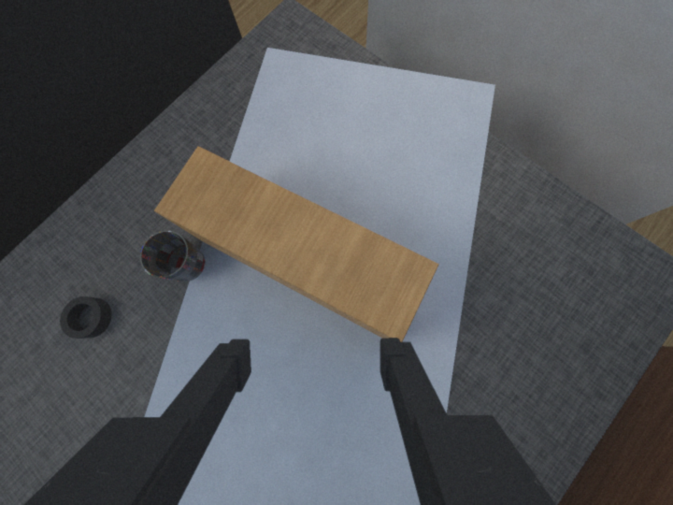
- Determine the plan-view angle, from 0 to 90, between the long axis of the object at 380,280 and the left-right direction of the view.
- 28 degrees.
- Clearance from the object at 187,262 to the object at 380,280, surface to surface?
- 0.7cm.
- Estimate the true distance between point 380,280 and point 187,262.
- 21.8cm.
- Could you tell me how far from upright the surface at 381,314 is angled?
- 90 degrees.
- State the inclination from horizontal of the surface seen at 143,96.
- 90 degrees.
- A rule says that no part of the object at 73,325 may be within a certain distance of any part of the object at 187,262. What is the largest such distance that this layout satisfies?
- 8.2cm.
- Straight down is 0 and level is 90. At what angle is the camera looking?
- 14 degrees.
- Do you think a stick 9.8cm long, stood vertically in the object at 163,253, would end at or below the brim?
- Nope.
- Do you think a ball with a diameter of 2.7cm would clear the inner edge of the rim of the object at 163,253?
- Yep.
